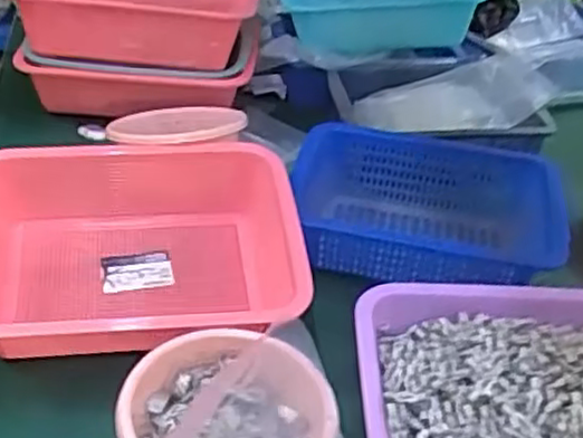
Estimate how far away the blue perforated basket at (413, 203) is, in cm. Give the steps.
Opposite edges: (292, 190), (570, 236)
Real span ≈ 29.2 cm
Span in pixels = √((570 − 292)² + (236 − 190)²) = 282 px
Focal length ≈ 770 px
Distance = focal length × real span ÷ span in pixels = 770 × 29.2 ÷ 282 = 79.7 cm
